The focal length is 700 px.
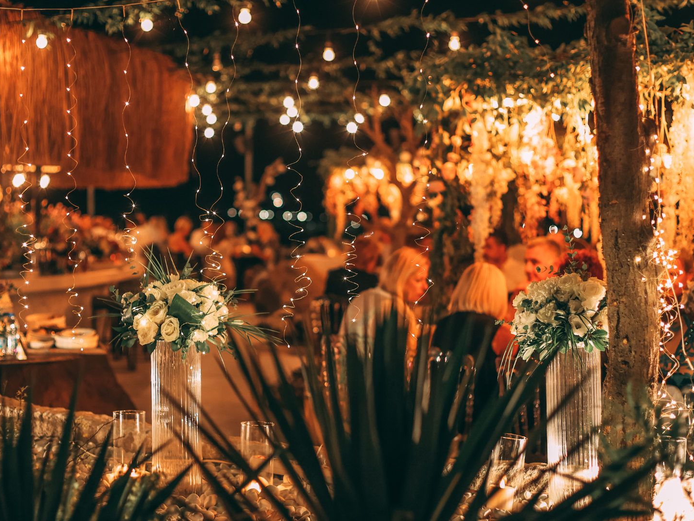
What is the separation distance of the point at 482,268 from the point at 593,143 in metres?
1.46

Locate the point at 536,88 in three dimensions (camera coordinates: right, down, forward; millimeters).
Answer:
(1117, -1017, 4216)

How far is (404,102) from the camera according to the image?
9372mm

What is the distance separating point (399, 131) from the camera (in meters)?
11.5

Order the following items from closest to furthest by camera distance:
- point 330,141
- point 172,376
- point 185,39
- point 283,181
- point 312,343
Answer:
point 312,343, point 172,376, point 185,39, point 330,141, point 283,181

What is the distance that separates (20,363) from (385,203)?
36.3 ft

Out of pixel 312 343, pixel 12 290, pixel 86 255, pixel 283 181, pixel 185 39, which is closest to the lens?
pixel 312 343

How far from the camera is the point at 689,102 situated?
166 inches

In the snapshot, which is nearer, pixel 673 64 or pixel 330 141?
pixel 673 64

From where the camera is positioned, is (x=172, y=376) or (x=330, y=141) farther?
(x=330, y=141)

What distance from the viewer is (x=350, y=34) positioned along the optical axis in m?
5.93

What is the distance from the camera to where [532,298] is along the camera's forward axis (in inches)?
88.6

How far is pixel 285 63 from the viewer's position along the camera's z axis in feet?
22.9

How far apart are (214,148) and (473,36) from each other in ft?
56.3

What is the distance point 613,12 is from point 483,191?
317 cm

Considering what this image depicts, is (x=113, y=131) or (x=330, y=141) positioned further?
(x=330, y=141)

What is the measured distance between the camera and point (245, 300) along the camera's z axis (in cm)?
1027

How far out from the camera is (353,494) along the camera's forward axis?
2.51 feet

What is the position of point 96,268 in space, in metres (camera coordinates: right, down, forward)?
(-2.79, 0.09, 7.67)

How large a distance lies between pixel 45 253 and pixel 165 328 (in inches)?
212

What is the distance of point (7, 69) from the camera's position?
3.93m

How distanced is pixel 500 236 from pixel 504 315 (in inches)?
62.4

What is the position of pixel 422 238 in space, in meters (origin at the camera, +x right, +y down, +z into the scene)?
(0.53, -0.16, 4.94)
